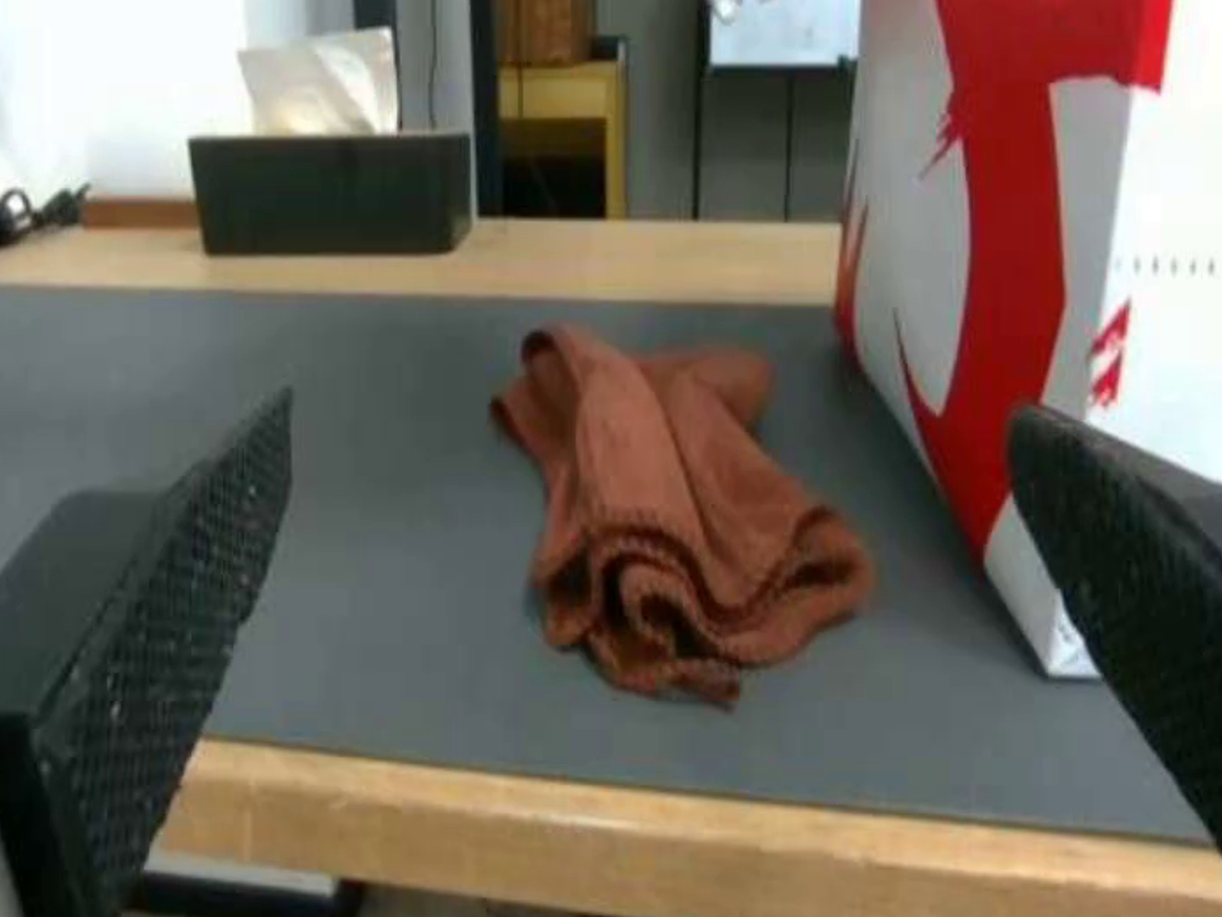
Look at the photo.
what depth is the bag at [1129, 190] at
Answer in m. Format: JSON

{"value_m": 0.226}

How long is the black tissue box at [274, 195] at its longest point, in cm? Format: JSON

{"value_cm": 24.4}

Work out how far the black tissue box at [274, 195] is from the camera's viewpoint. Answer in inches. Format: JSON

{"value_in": 29.7}

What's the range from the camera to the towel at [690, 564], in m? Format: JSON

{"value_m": 0.270}

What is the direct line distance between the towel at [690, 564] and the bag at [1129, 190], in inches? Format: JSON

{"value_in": 5.7}

